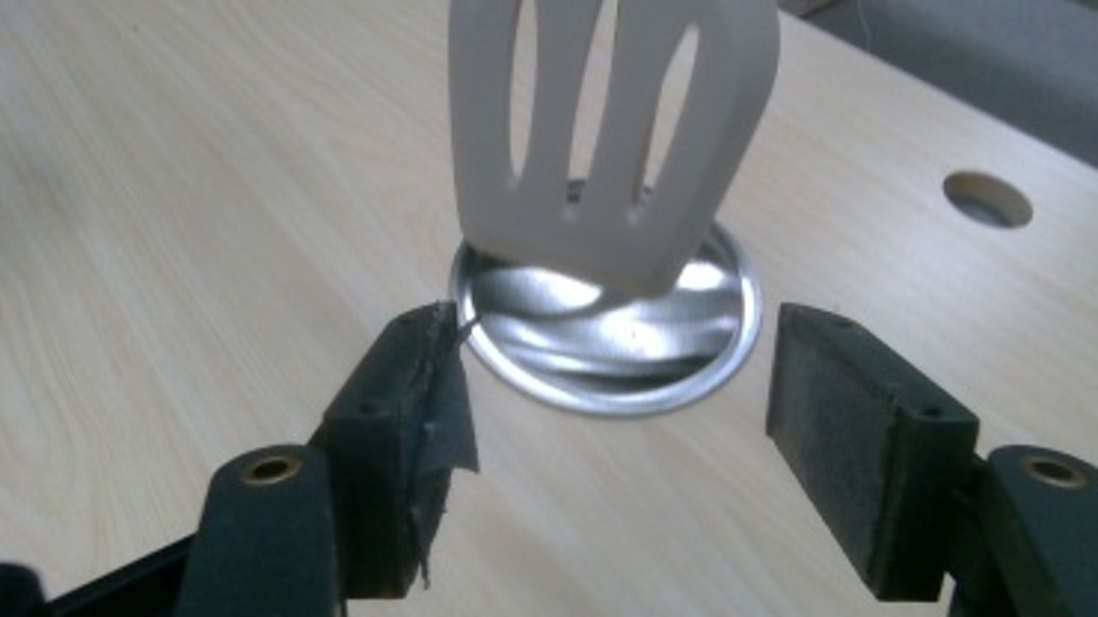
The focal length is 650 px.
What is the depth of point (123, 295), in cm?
29.2
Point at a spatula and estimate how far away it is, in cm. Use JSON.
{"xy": [606, 229], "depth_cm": 16.7}
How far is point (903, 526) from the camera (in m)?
0.071
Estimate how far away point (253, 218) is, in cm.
32.5
